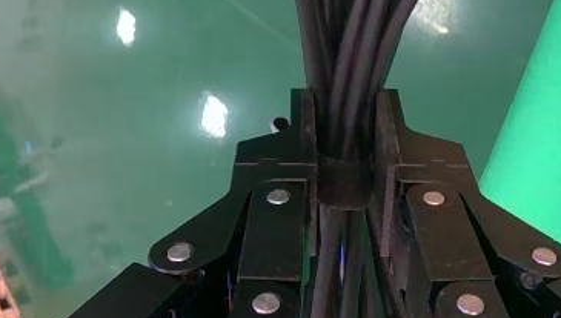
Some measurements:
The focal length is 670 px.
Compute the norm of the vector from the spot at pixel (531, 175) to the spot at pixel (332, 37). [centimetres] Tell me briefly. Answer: roughly 34.7 centimeters
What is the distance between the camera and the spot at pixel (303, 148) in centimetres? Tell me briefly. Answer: I'd say 14.6 centimeters.
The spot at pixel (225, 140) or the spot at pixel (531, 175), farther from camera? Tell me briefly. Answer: The spot at pixel (225, 140) is further away.
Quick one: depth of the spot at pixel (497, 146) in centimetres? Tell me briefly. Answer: Around 47.8 centimeters.
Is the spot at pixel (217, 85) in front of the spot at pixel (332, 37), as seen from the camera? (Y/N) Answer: N
